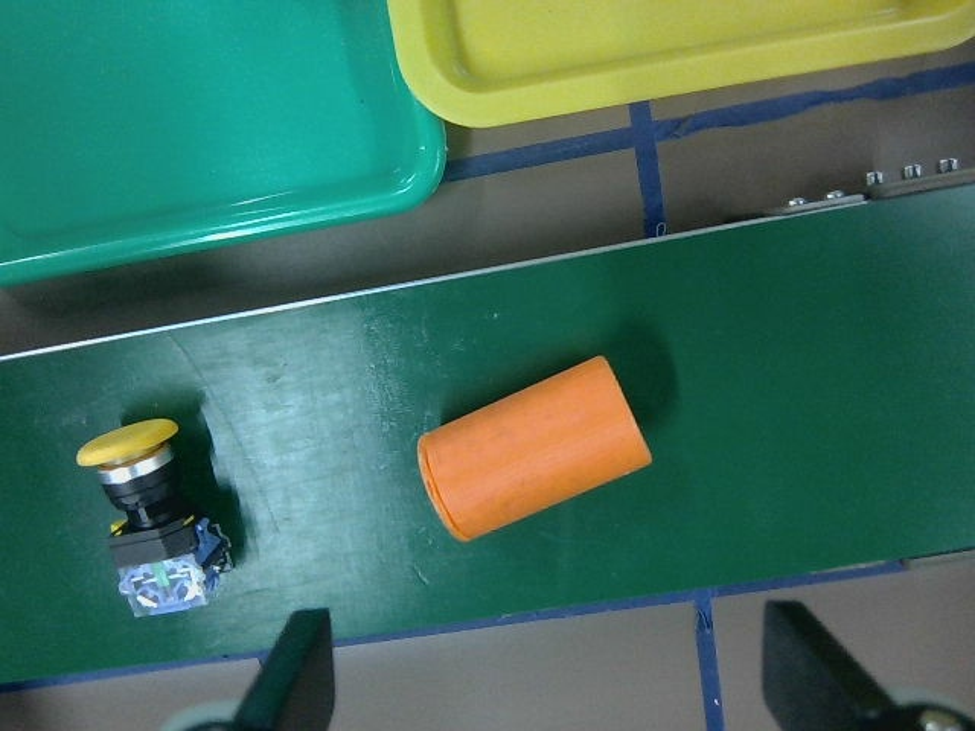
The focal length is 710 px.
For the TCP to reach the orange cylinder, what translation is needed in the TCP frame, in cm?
right by 1.0; up by 1.7; forward by 10.8

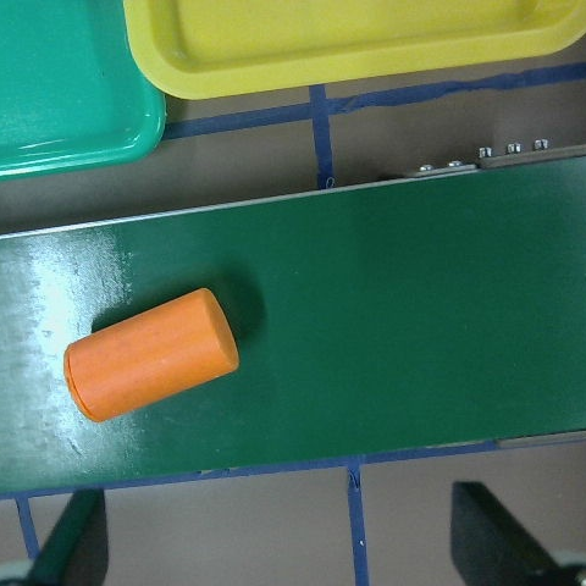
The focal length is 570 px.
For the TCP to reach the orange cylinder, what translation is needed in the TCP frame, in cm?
left by 4.2; up by 1.6; forward by 13.0

